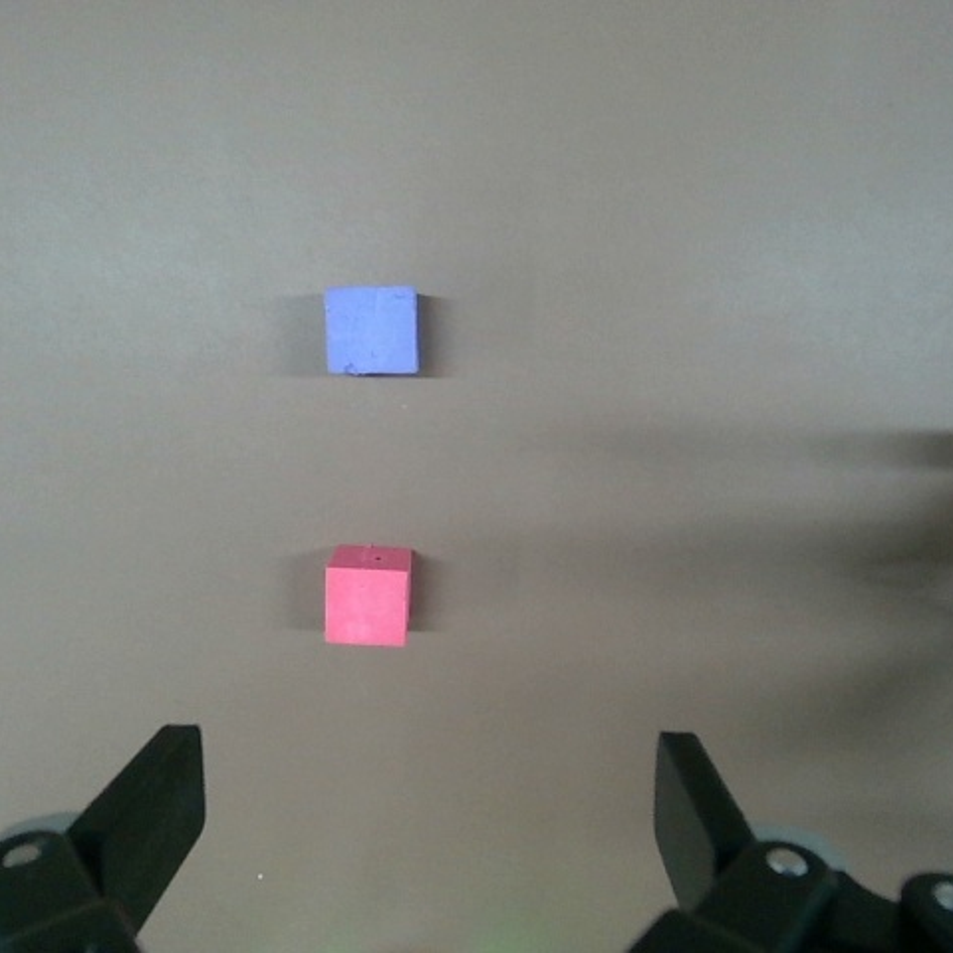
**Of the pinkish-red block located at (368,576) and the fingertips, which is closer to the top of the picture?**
The pinkish-red block located at (368,576).

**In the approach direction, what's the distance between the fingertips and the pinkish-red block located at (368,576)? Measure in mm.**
396 millimeters.

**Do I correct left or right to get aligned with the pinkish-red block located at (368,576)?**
Left.

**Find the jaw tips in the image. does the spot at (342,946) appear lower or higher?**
Lower.

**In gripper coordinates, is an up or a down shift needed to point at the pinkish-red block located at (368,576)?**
Down.

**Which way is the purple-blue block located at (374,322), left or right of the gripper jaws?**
Left.

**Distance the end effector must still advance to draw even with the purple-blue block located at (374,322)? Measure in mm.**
378 millimeters.

